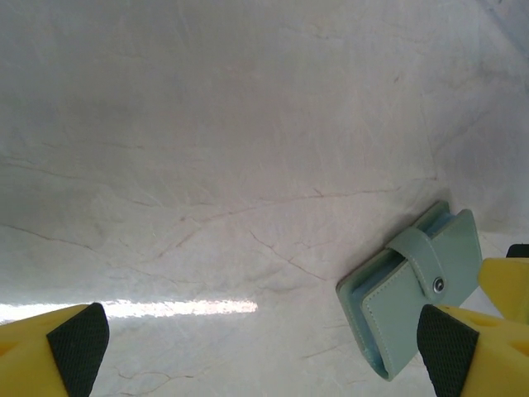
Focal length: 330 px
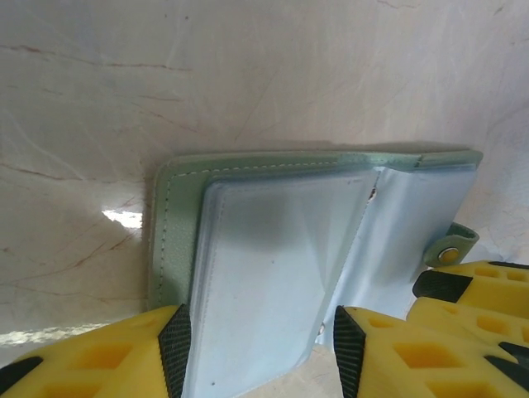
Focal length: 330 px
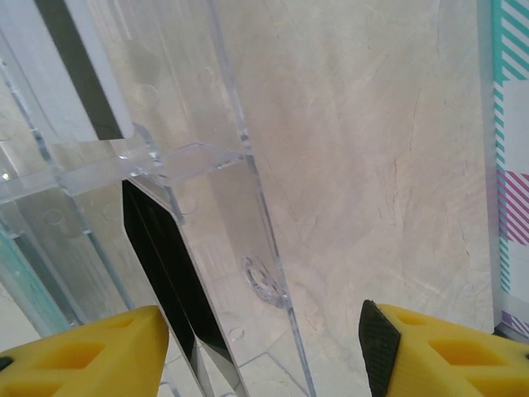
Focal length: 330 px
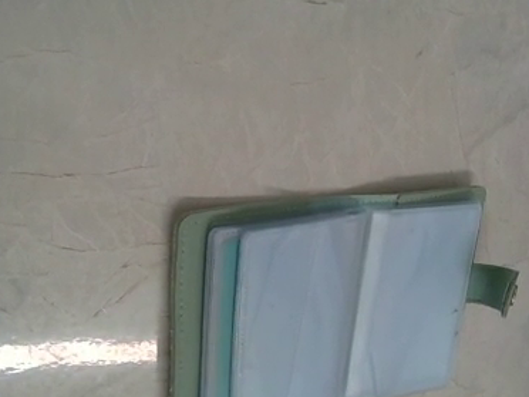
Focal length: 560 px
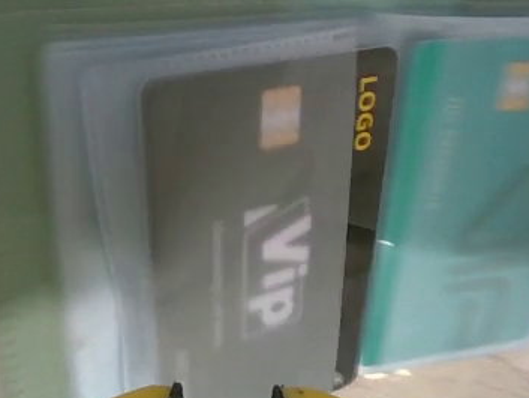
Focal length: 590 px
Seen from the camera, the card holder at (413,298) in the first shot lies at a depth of 8 in.
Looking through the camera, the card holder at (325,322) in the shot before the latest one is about 9 in away.
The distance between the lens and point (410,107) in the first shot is 8 in.
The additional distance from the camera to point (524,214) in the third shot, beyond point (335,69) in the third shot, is 5 in.
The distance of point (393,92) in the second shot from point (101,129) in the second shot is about 4 in.
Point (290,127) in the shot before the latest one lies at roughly 8 in from the camera.
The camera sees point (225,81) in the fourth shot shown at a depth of 7 in.
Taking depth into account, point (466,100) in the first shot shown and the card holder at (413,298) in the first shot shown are 5 in apart.
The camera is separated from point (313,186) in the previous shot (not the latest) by 9 in.
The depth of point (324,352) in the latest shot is 6 in.
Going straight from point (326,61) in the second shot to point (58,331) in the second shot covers 4 in.
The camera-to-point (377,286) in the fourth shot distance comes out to 9 in.
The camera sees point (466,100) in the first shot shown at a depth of 9 in.
